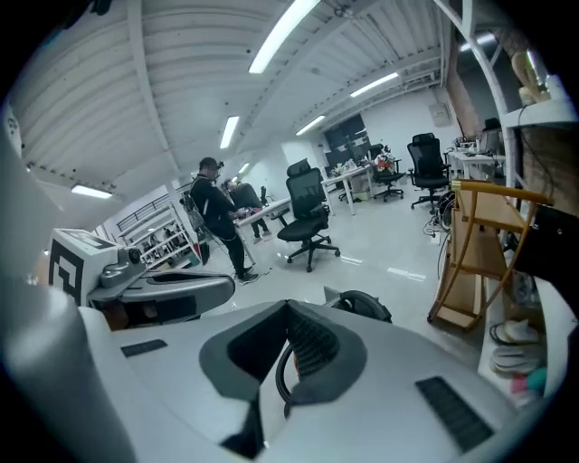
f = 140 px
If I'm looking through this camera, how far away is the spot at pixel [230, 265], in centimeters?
241.0

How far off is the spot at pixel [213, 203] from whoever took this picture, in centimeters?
138.5

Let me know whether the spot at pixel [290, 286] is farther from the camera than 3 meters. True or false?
false

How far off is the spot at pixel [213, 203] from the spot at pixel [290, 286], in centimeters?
122.5

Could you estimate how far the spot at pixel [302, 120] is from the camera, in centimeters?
371.6

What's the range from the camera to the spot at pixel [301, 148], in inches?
171.1

